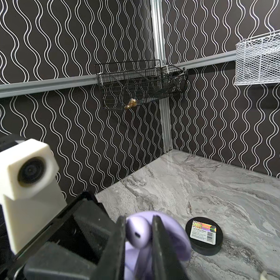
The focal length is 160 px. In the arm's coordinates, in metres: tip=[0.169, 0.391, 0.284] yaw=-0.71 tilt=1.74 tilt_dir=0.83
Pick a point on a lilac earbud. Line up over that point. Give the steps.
Lilac earbud: at (138, 232)
Where the gripper would land: (140, 226)
Gap right in the picture ≈ 0.000 m
Gap up in the picture ≈ -0.013 m
Picture right, in the arm's axes = (cos(yaw), sin(yaw)) = (cos(-0.71), sin(-0.71)) = (0.758, -0.652)
Picture up, in the arm's axes = (-sin(yaw), cos(yaw)) = (0.652, 0.758)
Move = gap right × picture right + gap up × picture up = 0.000 × (0.758, -0.652) + (-0.013) × (0.652, 0.758) = (-0.008, -0.010) m
New position = tip + move = (0.169, 0.391) + (-0.008, -0.010) = (0.161, 0.381) m
Distance to move = √((-0.008)² + (-0.010)²) = 0.013 m
Already lined up (within 0.02 m)? 0.013 < 0.02, so yes
